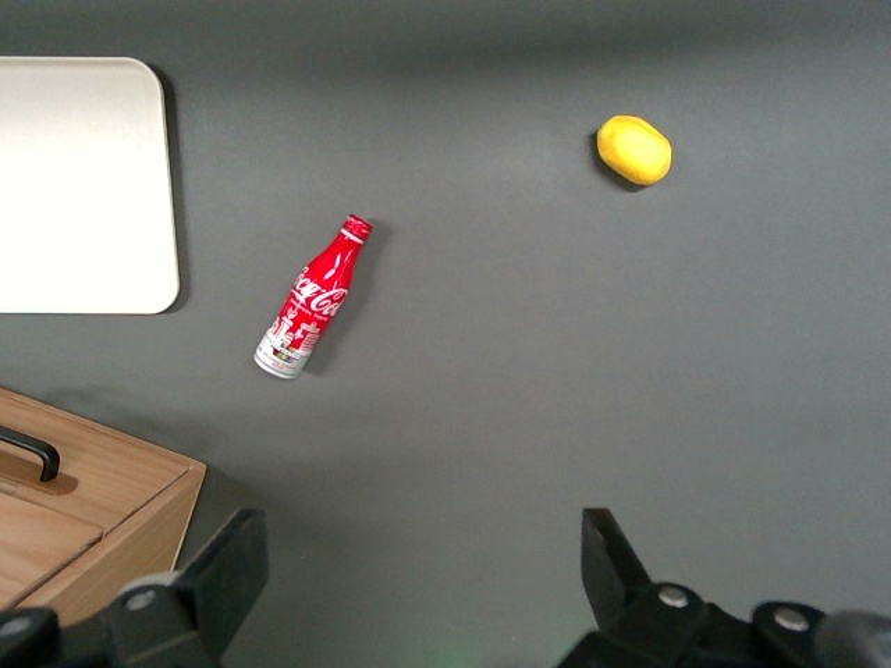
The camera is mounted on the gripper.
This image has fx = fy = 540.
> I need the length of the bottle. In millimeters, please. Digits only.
190
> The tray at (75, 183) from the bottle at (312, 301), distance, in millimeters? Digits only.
305
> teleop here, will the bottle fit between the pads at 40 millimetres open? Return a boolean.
false
